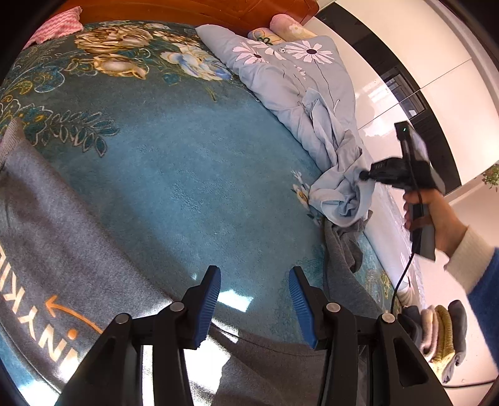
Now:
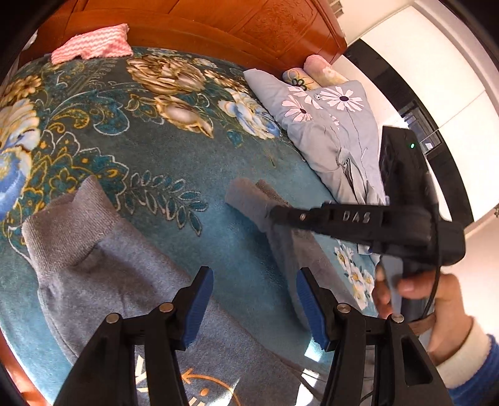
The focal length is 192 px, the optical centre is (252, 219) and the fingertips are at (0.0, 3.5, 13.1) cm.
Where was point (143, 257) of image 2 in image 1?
[30, 168]
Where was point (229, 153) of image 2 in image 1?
[159, 90]
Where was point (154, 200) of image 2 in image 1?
[67, 132]
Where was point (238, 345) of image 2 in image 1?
[113, 275]
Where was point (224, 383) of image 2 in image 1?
[100, 328]
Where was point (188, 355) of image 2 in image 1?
[54, 277]
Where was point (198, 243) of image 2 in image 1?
[98, 163]
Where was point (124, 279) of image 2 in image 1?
[15, 192]
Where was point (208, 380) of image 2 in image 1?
[76, 318]
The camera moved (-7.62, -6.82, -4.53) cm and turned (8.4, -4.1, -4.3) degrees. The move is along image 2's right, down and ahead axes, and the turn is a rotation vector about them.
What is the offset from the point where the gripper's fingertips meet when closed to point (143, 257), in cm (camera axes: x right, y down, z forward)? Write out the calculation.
Same point in image 1: (30, 168)
Lens distortion: too large to triangulate
Depth ≈ 12.4 cm
Right of the camera ≈ -8.1 cm
Down from the camera ≈ 2.8 cm
Offset = (right, down, depth) - fingertips = (-8.1, 2.8, 12.4) - (0.0, 3.5, 13.1) = (-8.1, -0.7, -0.7) cm
Would the fingertips close on that exact spot? no
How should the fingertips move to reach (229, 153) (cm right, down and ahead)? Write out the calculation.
Same point in image 1: (159, 90)
Lens distortion: too large to triangulate
Depth ≈ 30.9 cm
Right of the camera ≈ -3.9 cm
Down from the camera ≈ -11.1 cm
Offset = (right, down, depth) - fingertips = (-3.9, -11.1, 30.9) - (0.0, 3.5, 13.1) = (-3.9, -14.6, 17.8) cm
Would the fingertips close on that exact spot? no
